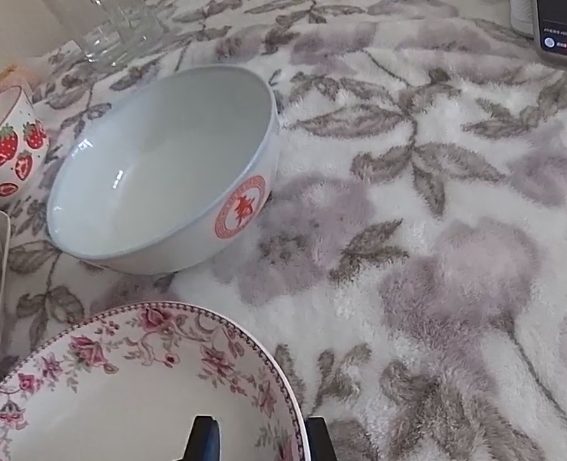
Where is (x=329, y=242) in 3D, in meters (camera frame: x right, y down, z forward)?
(0.020, 0.005, 0.184)

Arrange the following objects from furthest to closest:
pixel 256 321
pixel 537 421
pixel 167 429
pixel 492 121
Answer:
pixel 492 121, pixel 256 321, pixel 167 429, pixel 537 421

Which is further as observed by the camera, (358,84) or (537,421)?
(358,84)

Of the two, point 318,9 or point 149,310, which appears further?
point 318,9

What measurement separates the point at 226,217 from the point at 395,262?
2.72 inches

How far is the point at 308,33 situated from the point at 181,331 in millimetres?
235

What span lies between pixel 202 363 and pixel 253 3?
0.337m

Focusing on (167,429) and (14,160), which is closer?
(167,429)

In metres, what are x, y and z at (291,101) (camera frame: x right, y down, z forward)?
(0.006, -0.077, 0.249)

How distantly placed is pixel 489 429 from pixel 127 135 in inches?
8.42

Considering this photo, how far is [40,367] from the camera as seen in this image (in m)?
0.170

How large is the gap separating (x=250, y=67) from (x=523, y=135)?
0.602ft

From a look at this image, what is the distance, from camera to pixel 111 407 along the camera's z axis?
0.163 m

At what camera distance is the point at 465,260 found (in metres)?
0.160

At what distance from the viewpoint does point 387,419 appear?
134 mm

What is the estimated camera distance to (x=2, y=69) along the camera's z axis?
1.770 feet

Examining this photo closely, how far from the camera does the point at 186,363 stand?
0.516ft

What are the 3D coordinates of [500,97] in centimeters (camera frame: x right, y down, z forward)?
(11.6, -7.6, 20.5)

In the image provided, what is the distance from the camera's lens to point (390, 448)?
12.8 centimetres

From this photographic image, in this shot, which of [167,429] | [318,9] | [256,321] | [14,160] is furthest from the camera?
[318,9]

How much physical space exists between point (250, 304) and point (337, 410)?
5.9 centimetres

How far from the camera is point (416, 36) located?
0.255 metres

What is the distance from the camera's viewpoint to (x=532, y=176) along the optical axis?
172 mm
